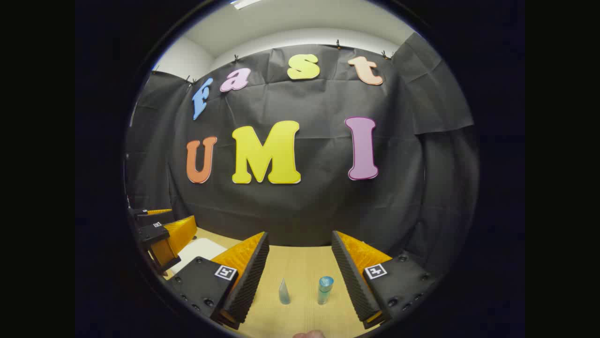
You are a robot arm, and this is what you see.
Tell me the distance from the camera to pixel [311, 87]. Use cm. A rough figure will do. Answer in a sentence. Answer: Pixel [311, 87] is at a depth of 64 cm.
In this image, is pixel [409, 240] over 30 cm away from the camera? (Y/N) Answer: Y.
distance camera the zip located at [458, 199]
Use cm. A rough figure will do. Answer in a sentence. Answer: No zip in view, so I can't say.
How far does the black cloth wall located at [300, 206] lie from the point of view of this shot? Use cm. A rough figure will do. Answer in a sentence. Answer: The camera sees the black cloth wall located at [300, 206] at a depth of 71 cm.
